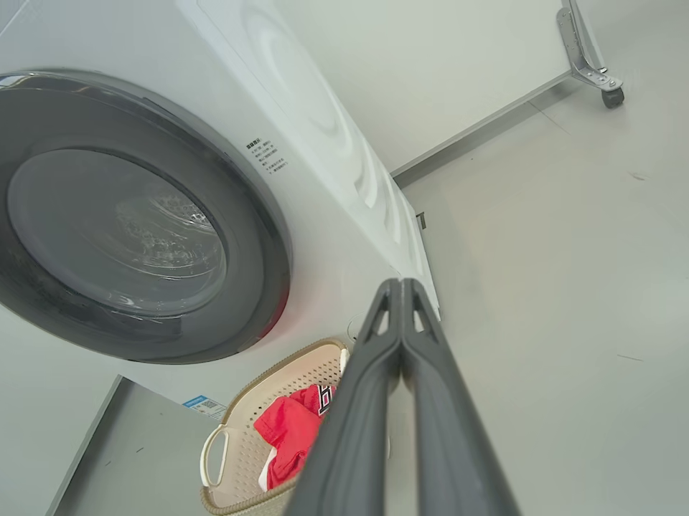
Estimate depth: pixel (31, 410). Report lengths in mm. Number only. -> 1020
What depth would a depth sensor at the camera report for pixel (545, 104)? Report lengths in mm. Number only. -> 957
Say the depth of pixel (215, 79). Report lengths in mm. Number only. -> 400
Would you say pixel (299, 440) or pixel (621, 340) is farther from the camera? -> pixel (299, 440)
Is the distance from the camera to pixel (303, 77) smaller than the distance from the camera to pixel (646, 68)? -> yes
